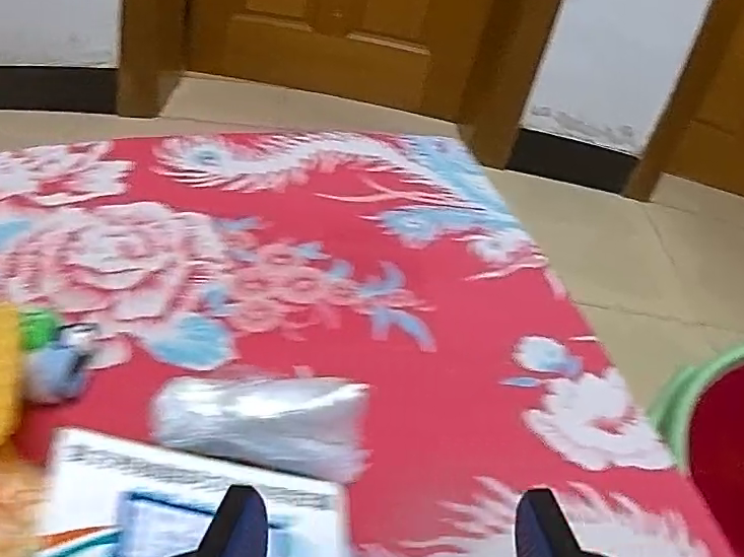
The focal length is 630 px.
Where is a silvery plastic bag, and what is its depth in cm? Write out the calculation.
Pixel: (301, 423)
Edge pixels: (151, 418), (359, 431)
Size in pixels = √((359 − 151)² + (431 − 418)²) = 208 px
True size ≈ 7.0 cm
Depth = focal length × true size / size in pixels = 630 × 7.0 / 208 = 21.2 cm
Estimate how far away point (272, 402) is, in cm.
19.8
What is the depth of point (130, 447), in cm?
16.5
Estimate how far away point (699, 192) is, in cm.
177.1
